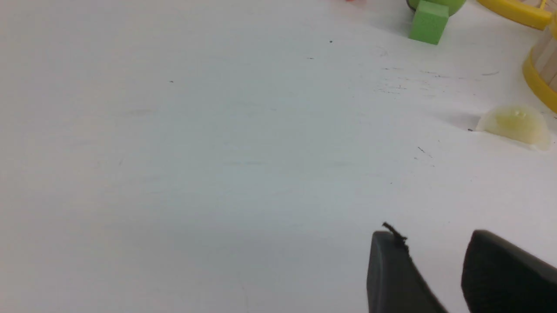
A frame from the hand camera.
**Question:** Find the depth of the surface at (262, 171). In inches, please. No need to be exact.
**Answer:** 11 inches

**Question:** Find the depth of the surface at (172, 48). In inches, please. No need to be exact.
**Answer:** 16 inches

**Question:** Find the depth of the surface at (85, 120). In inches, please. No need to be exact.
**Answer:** 12 inches

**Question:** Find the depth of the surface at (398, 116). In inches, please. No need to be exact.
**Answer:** 14 inches

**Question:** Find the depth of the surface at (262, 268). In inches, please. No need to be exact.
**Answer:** 9 inches

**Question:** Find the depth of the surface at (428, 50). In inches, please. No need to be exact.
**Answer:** 18 inches

